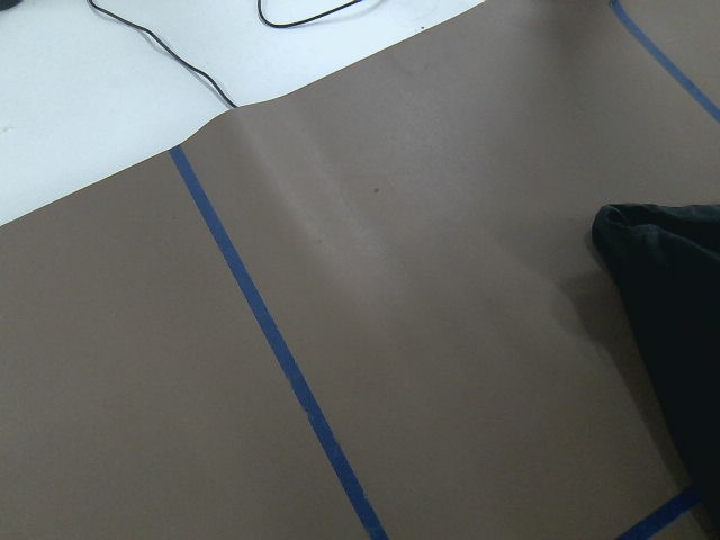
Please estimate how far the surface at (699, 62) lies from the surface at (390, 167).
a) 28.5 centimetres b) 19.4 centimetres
a)
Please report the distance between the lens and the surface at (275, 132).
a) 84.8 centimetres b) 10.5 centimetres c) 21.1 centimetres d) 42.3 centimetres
d)
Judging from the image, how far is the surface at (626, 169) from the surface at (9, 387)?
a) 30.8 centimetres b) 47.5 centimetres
b)
